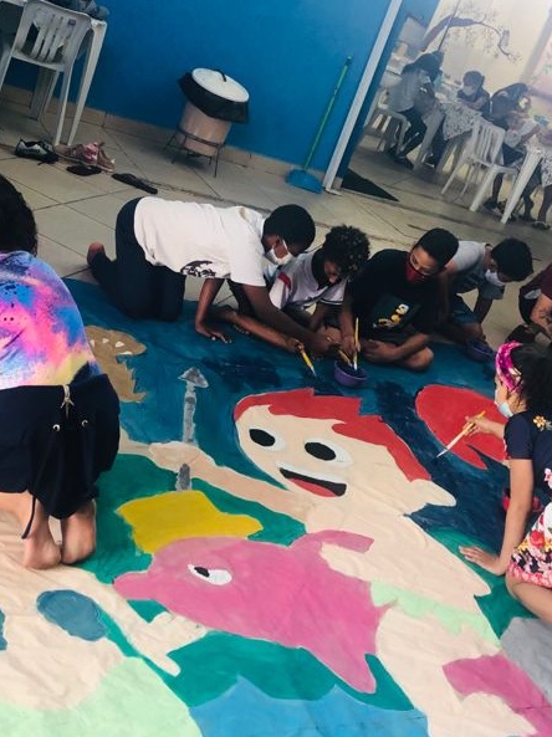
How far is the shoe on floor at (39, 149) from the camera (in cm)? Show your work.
Opposite edges: (15, 146), (59, 156)
Actual span ≈ 26.2 cm
Span in pixels = √((59 - 15)² + (156 - 146)²) = 45 px
Focal length ≈ 850 px
Depth = focal length × actual span / span in pixels = 850 × 26.2 / 45 = 494.9 cm
